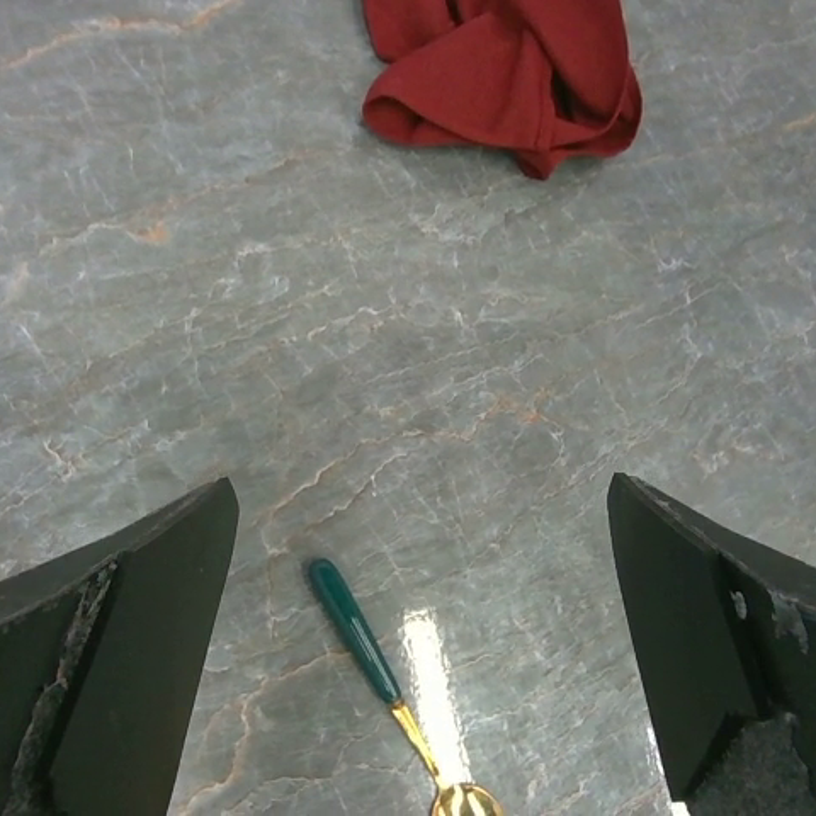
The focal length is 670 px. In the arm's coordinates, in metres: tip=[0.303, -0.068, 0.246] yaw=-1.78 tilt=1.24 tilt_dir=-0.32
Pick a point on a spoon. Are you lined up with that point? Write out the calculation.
Spoon: at (356, 636)
Where the gripper would land if lowered straight down: (296, 584)
Error right in the picture ≈ 0.032 m
Error up in the picture ≈ -0.027 m
Picture right, in the arm's axes = (cos(yaw), sin(yaw)) = (cos(-1.78), sin(-1.78)) = (-0.208, -0.978)
Picture up, in the arm's axes = (-sin(yaw), cos(yaw)) = (0.978, -0.208)
Move = error right × picture right + error up × picture up = 0.032 × (-0.208, -0.978) + (-0.027) × (0.978, -0.208) = (-0.033, -0.026) m
New position = tip + move = (0.303, -0.068) + (-0.033, -0.026) = (0.270, -0.094) m
Distance to move = √((-0.033)² + (-0.026)²) = 0.042 m
Lined up (within 0.02 m)? 0.042 ≥ 0.02, so no
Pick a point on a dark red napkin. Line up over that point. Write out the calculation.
Dark red napkin: at (529, 77)
Where the gripper would land if lowered straight down: (296, 584)
Error right in the picture ≈ 0.132 m
Error up in the picture ≈ 0.336 m
Picture right, in the arm's axes = (cos(yaw), sin(yaw)) = (cos(-1.78), sin(-1.78)) = (-0.208, -0.978)
Picture up, in the arm's axes = (-sin(yaw), cos(yaw)) = (0.978, -0.208)
Move = error right × picture right + error up × picture up = 0.132 × (-0.208, -0.978) + 0.336 × (0.978, -0.208) = (0.301, -0.199) m
New position = tip + move = (0.303, -0.068) + (0.301, -0.199) = (0.604, -0.267) m
Distance to move = √(0.301² + (-0.199)²) = 0.361 m
Lined up before moving (within 0.02 m)? 0.361 ≥ 0.02, so no
